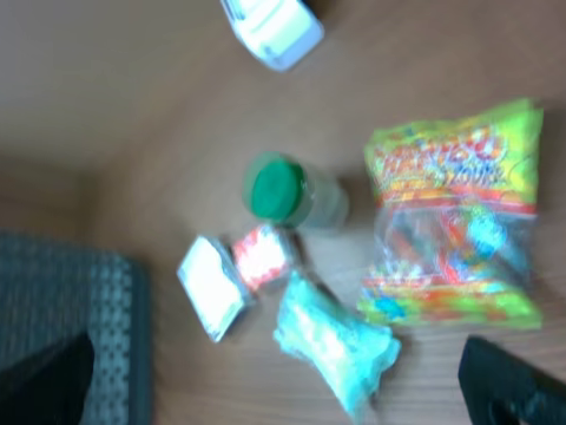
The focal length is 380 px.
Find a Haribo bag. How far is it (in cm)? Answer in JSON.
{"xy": [451, 167], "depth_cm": 28.9}
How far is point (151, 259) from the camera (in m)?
0.73
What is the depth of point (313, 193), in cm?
35.6
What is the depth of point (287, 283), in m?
0.44
